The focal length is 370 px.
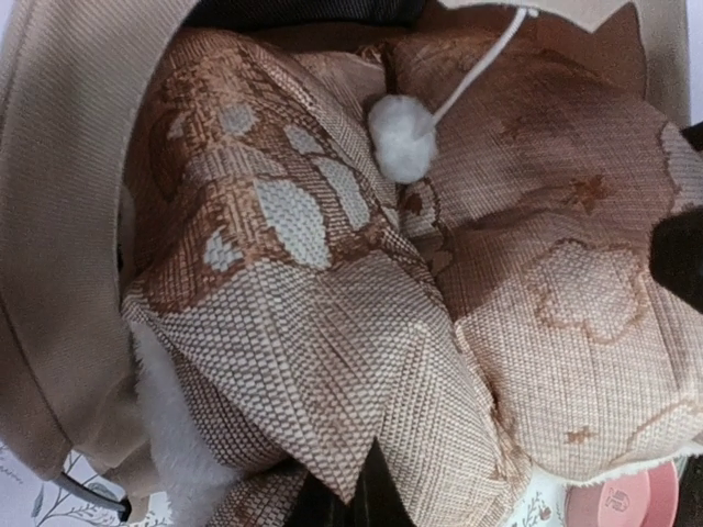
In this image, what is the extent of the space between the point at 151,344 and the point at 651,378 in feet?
0.54

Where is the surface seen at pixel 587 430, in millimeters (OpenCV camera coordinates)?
(89, 64, 109)

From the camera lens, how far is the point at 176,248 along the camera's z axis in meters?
0.08

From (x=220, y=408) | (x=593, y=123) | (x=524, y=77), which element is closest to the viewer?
(x=220, y=408)

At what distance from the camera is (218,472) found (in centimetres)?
8.0

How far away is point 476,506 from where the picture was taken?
0.328 ft

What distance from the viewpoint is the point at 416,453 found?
0.09 metres

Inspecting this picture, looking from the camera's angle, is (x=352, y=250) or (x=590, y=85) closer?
(x=352, y=250)

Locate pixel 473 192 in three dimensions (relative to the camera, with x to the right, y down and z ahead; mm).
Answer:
(57, -30, 162)

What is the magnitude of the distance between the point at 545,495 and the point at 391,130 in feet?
0.96

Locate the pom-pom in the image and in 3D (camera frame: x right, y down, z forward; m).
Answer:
(402, 137), at (0.025, -0.056, 0.166)

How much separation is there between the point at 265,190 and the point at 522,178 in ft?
0.38

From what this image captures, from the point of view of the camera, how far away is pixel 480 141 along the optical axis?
16.1 cm

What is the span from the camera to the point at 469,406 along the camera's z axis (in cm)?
10.1

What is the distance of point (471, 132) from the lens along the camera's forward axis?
165 millimetres

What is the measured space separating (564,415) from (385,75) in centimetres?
19.8

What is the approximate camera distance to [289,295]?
8.2cm

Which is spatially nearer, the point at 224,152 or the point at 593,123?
the point at 224,152
